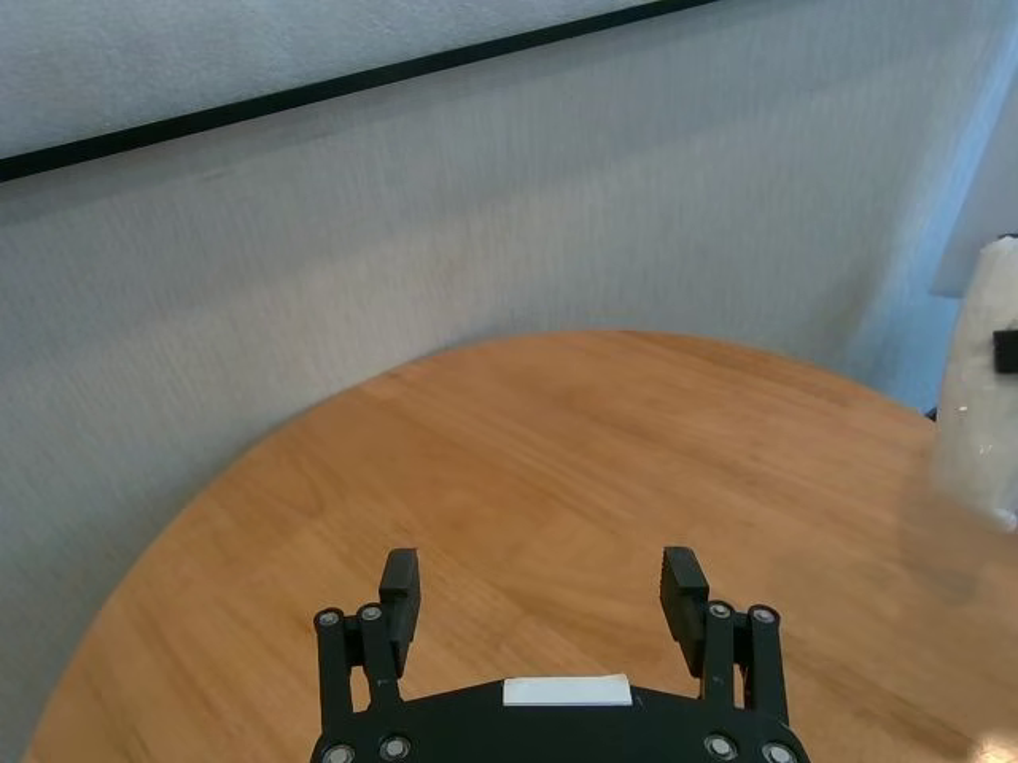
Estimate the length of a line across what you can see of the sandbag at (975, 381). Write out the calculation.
Real size ≈ 10.9 cm
Edge pixels: (975, 267), (975, 507)
Size in pixels = 507 - 267 = 240 px
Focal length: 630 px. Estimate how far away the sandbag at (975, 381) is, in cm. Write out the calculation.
Depth = focal length · real size / size in pixels = 630 · 10.9 / 240 = 28.6 cm
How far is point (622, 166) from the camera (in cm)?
61.5
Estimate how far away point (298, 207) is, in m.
0.465
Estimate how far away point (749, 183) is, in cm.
73.1
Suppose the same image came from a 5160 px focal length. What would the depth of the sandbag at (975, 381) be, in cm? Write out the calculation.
Depth = focal length · real size / size in pixels = 5160 · 10.9 / 240 = 234.3 cm
